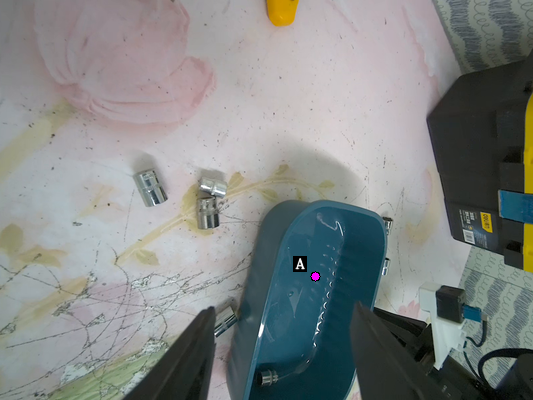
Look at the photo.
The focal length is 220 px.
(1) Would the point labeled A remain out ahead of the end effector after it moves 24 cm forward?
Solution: No
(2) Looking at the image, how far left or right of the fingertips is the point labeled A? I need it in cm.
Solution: Right: 4.3 cm
